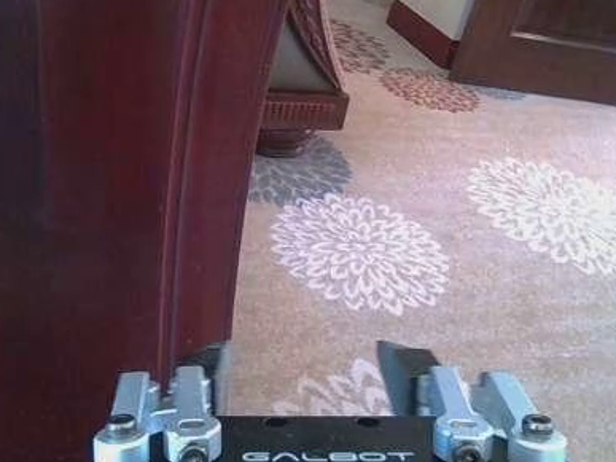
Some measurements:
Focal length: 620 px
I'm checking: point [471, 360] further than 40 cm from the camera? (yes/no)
Yes

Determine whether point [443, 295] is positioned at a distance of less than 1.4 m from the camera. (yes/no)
Yes

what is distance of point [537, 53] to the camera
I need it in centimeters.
Around 189.8 cm.

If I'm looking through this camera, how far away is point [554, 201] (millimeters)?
Depth: 1418 mm.

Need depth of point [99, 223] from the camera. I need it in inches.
It's 18.7 in away.

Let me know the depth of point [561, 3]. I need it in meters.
About 1.827 m.

